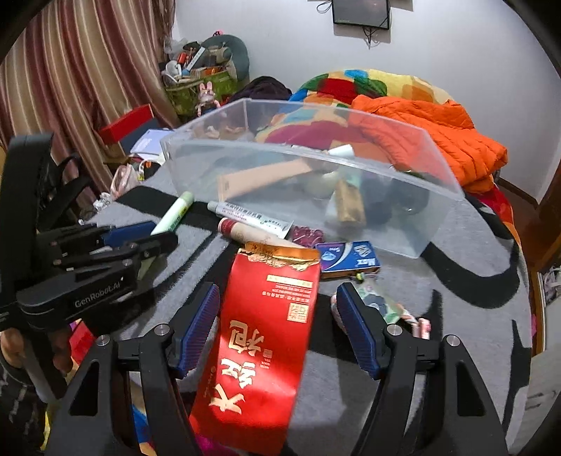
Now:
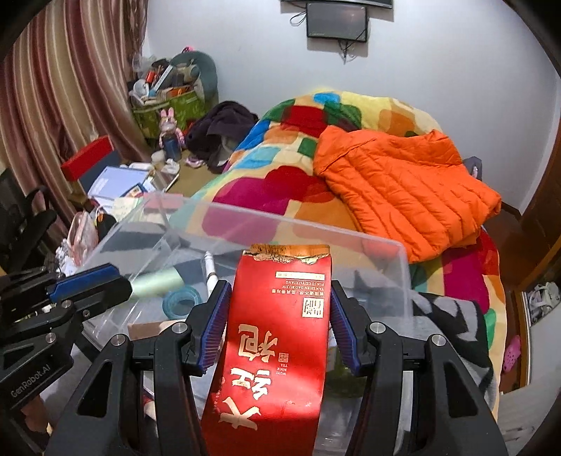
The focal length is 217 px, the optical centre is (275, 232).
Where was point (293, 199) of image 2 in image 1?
[334, 140]
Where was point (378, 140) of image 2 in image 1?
[401, 102]
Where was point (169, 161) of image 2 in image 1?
[210, 128]
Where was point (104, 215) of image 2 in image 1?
[152, 162]
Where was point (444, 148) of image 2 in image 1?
[457, 112]
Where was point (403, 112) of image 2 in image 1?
[423, 87]
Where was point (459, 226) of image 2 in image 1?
[472, 166]
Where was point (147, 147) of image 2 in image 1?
[179, 123]
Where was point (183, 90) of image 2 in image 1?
[216, 70]
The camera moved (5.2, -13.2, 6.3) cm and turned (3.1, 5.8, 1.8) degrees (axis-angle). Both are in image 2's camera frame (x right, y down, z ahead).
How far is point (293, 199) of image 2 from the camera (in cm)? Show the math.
In image 1: (334, 140)
Lens distortion: too large to triangulate
Estimated depth ≈ 42.8 cm
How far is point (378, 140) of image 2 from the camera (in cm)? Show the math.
In image 1: (401, 102)
Lens distortion: too large to triangulate
Estimated depth ≈ 43.1 cm
